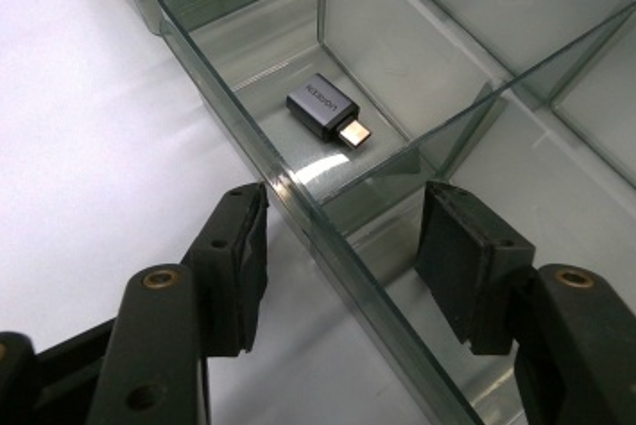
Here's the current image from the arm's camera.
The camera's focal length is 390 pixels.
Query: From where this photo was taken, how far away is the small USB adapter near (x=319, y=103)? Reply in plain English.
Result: From the viewpoint of this photo, the small USB adapter near (x=319, y=103) is 12 cm away.
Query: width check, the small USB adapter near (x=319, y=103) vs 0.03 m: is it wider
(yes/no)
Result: no
